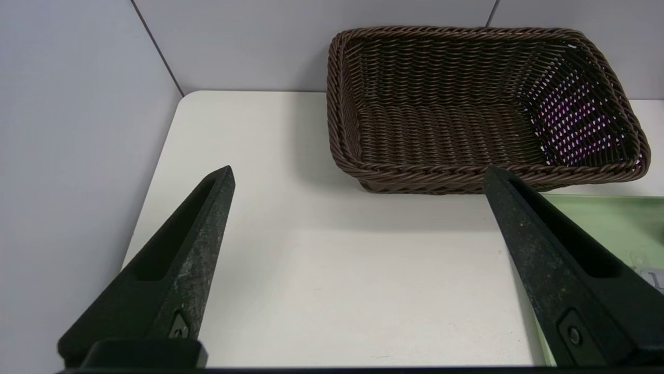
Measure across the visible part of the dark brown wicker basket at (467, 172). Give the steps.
Physical span: about 30.1 cm
Edge pixels: (327, 110), (632, 110)
Span in the image = 632 - 327 = 305 px
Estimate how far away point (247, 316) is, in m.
0.33
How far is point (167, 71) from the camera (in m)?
0.46
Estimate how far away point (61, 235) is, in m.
0.29
